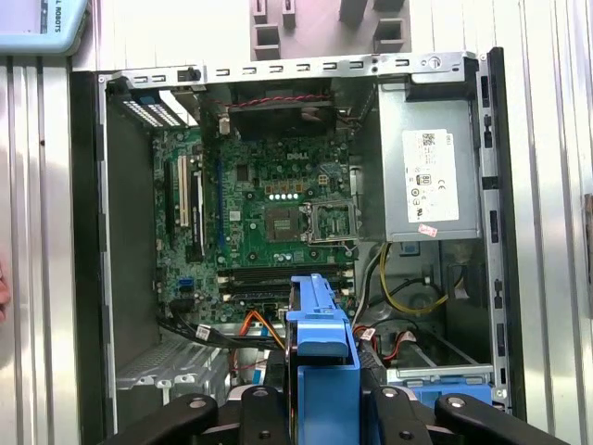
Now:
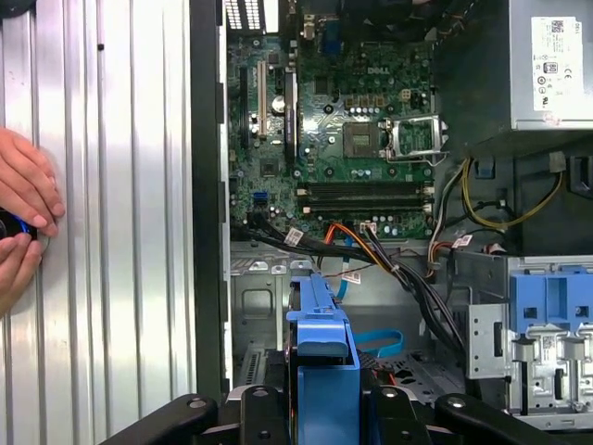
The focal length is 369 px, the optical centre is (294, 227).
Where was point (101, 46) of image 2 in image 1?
[42, 142]
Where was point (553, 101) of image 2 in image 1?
[428, 212]
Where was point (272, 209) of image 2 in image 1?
[196, 295]
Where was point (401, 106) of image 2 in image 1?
[321, 189]
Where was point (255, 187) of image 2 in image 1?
[182, 274]
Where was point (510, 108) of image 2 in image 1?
[385, 221]
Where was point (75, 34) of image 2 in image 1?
[19, 133]
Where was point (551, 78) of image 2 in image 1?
[425, 189]
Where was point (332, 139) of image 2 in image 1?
[253, 225]
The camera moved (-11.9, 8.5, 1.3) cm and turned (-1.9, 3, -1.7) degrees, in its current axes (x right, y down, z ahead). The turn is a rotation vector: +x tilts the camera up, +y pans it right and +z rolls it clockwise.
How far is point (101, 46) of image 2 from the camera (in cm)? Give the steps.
Match in image 1: (42, 142)
Lens distortion: small
Corrected for the turn = (42, 142) rotated by (1.9, -3, 1.7) degrees = (13, 117)
Parallax in x = 13 − 101 = -88 px
Pixels from centre = 13 − 294 = -281 px
Depth = (focal length × move right − pixels from centre × move ahead) ÷ parallax = (369 × (-11.9) − (-281) × 1.3) ÷ (-88) = (-4391.1 − (-365.3)) ÷ (-88) = -4025.8 ÷ (-88) = 45.7 cm
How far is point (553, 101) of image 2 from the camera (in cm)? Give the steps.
Match in image 1: (428, 212)
Lens distortion: small
Corrected for the turn = (428, 212) rotated by (1.9, -3, 1.7) degrees = (407, 204)
Parallax in x = 407 − 553 = -146 px
Pixels from centre = 407 − 294 = 113 px
Depth = (focal length × move right − pixels from centre × move ahead) ÷ parallax = (369 × (-11.9) − 113 × 1.3) ÷ (-146) = (-4391.1 − 146.9) ÷ (-146) = -4538 ÷ (-146) = 31.1 cm
